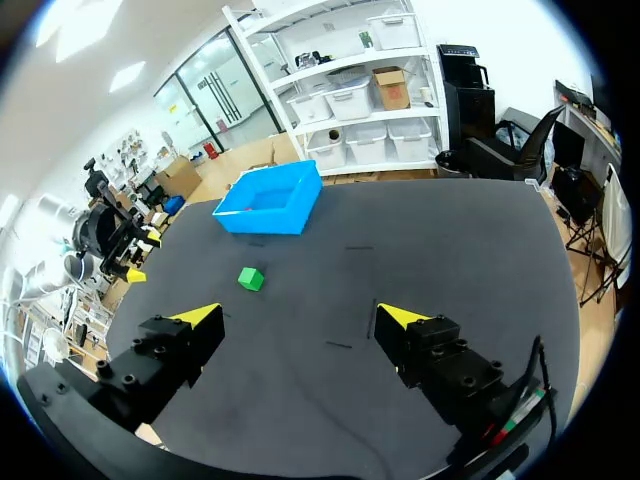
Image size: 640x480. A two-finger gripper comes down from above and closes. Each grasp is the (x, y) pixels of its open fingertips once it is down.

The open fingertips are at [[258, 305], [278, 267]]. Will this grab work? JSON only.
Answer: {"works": false, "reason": "misses"}

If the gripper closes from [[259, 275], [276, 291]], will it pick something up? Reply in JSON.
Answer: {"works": false, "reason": "finger_hits_object"}

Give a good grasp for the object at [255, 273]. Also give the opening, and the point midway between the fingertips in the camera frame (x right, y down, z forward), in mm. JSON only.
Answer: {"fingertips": [[245, 299], [264, 264]], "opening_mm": 76, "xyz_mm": [-95, 87, 368]}

